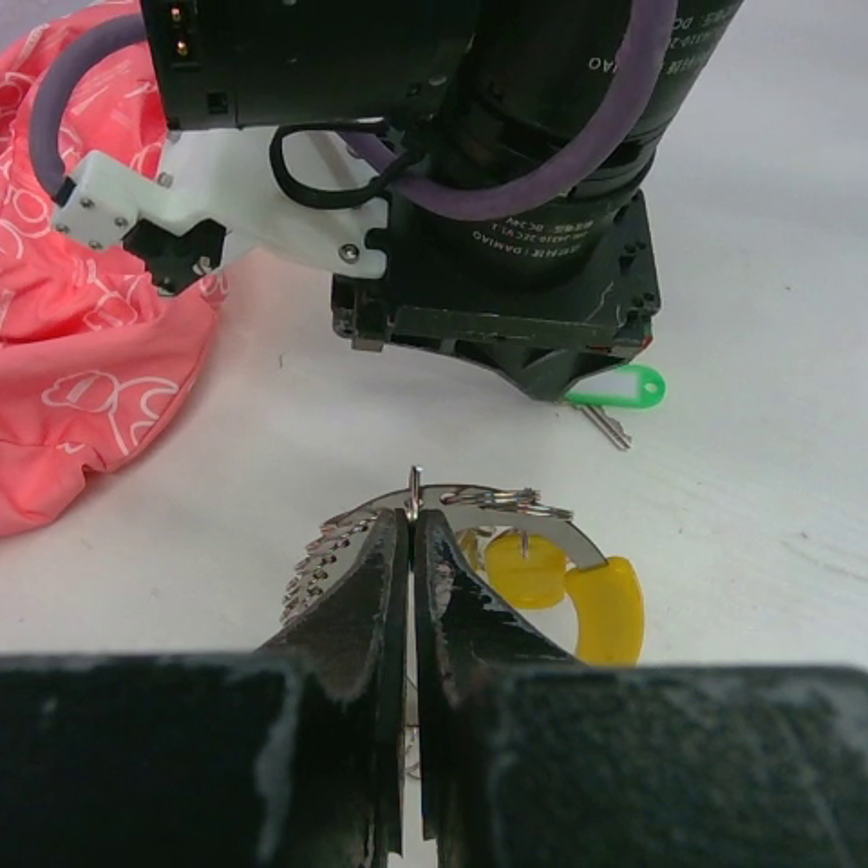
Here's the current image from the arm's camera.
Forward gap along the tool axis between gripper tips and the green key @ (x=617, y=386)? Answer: 131 mm
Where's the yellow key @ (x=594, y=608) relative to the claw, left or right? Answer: right
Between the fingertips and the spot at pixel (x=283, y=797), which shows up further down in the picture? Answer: the spot at pixel (x=283, y=797)
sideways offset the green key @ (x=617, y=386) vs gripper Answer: right: 88 mm
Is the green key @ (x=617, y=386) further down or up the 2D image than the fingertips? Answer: up
